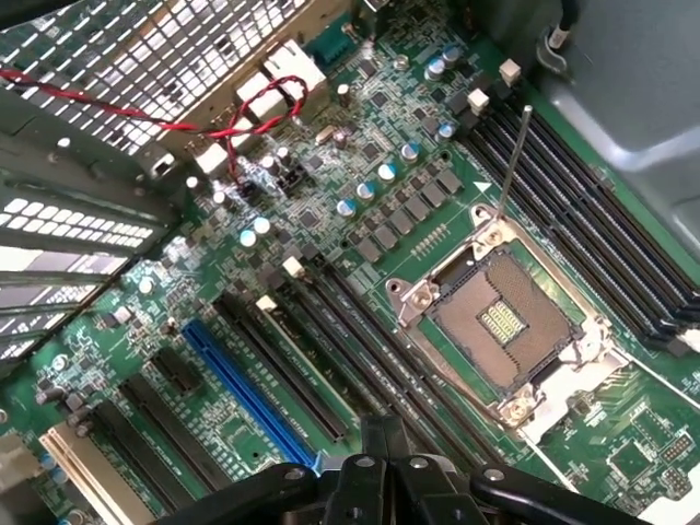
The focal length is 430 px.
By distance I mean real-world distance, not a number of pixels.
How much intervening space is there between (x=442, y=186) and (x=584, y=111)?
3.03 inches

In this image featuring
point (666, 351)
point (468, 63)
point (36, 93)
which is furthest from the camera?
point (468, 63)

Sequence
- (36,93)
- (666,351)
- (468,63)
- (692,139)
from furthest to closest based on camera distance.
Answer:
1. (468,63)
2. (666,351)
3. (692,139)
4. (36,93)

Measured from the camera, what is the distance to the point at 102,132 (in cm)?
15.7

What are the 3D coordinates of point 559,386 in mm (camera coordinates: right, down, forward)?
(99, 56, 201)

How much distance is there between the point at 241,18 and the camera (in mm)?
160

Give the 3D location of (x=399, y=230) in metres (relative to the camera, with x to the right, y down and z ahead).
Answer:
(0.024, -0.018, 0.208)

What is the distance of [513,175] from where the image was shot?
8.35 inches

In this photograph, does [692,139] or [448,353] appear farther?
[448,353]

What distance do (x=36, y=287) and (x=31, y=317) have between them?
1.28 inches

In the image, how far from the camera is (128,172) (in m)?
0.187

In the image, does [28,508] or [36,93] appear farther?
[28,508]

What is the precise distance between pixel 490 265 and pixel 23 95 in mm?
190

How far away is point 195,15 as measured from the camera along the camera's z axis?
0.142m

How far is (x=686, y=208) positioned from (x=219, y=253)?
220 mm

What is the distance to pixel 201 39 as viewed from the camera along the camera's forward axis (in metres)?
0.154

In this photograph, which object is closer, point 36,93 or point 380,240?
point 36,93

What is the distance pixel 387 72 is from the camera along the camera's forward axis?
0.711 feet

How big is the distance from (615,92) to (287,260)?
0.526ft

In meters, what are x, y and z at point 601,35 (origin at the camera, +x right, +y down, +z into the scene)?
(0.099, -0.091, 0.167)

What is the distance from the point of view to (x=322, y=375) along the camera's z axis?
0.206 meters

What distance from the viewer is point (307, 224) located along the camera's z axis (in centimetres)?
21.5

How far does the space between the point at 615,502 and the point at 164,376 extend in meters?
0.225
